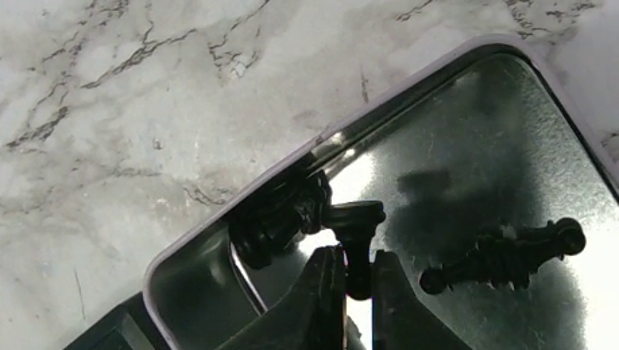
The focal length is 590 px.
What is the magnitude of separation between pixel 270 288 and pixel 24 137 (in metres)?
0.111

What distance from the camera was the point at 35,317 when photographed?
0.774ft

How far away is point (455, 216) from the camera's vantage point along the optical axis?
17.1 cm

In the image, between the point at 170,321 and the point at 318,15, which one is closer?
the point at 170,321

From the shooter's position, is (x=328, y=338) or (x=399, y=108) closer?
(x=328, y=338)

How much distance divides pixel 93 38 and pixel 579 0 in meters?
0.157

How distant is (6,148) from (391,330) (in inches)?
7.49

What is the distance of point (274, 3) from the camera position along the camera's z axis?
0.186 meters

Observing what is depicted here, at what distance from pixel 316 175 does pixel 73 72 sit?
97 millimetres

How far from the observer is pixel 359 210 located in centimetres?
14.6

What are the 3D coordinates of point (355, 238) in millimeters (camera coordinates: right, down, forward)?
(11, 16, 142)

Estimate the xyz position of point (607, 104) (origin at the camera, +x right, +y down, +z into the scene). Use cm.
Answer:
(8.3, -2.0, 15.5)

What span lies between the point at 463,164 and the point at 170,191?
10.0 cm

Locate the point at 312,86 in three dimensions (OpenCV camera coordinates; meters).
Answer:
(0.001, -0.027, 0.185)

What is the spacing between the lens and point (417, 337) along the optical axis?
0.085 metres

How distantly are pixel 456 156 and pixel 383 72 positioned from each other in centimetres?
3.4

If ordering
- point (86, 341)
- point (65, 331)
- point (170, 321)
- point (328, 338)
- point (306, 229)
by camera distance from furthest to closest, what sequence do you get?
1. point (65, 331)
2. point (86, 341)
3. point (306, 229)
4. point (170, 321)
5. point (328, 338)

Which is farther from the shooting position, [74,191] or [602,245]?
[74,191]

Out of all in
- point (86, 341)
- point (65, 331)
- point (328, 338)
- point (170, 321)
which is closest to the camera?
point (328, 338)

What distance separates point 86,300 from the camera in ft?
0.743

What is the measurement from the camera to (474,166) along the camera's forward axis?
168 millimetres

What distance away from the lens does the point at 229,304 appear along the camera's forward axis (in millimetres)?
177

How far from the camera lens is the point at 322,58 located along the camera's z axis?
0.599 ft
